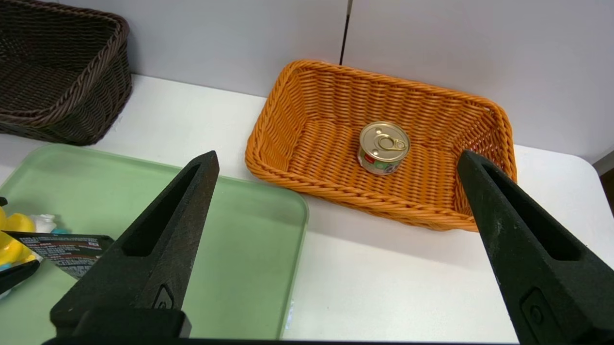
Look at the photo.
Q: Check the photo: how much farther is point (23, 91) than point (229, 207)? Round it. Spell it out.
A: Eight centimetres.
Q: Ranking point (71, 252) and point (428, 112) by distance from the camera, which comes out farther?
A: Point (428, 112).
Q: In terms of depth, which comes first from the camera: point (144, 142) or point (263, 234)?
A: Point (263, 234).
Q: Compute the norm of the vector from the orange basket @ (307, 143) to the tin can @ (384, 146). Round it. Spell it out.
A: Eleven centimetres.
Q: What depth does the camera see the orange basket @ (307, 143) at? Round it. Spell it out.
A: Forty-five centimetres.
Q: Estimate the distance that separates point (229, 207) and point (34, 65). Round it. Spell it out.
A: Forty-three centimetres.
Q: Depth order question: does the tin can @ (384, 146) come after point (34, 65) going away from the camera?
A: No.
